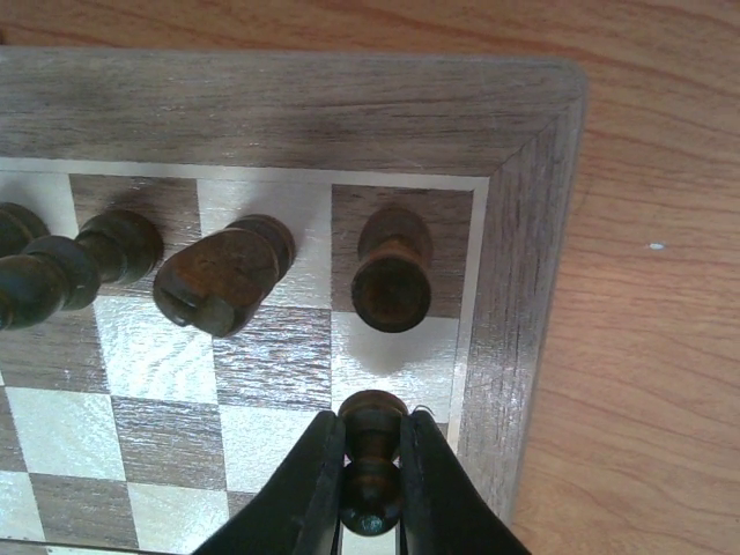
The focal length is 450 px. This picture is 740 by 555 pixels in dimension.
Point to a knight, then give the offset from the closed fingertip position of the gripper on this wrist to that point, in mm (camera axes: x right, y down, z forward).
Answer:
(226, 278), offset (-25, -34, -20)

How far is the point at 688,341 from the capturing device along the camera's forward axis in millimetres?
132

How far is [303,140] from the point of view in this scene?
0.317 feet

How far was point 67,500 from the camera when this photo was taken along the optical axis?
13.7cm

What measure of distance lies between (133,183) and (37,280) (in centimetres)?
3.6

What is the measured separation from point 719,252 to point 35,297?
158mm

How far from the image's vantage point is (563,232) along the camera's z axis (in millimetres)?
100

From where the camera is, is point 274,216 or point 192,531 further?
point 192,531

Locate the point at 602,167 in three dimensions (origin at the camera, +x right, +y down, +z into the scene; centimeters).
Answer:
(6.1, -2.9, 11.7)

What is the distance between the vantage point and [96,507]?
13.7cm

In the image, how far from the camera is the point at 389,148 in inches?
3.77

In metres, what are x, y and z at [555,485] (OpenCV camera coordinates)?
(0.063, 0.071, 0.154)

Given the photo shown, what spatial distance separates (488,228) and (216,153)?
0.203 ft

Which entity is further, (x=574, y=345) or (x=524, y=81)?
(x=574, y=345)

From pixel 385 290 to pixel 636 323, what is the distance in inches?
3.76

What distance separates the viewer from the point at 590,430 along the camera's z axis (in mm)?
145

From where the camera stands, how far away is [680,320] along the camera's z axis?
13.0 cm

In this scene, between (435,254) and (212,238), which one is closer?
(212,238)

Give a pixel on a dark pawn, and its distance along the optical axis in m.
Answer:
[372,419], 0.091 m

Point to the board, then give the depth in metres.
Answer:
(526, 289), 0.104 metres
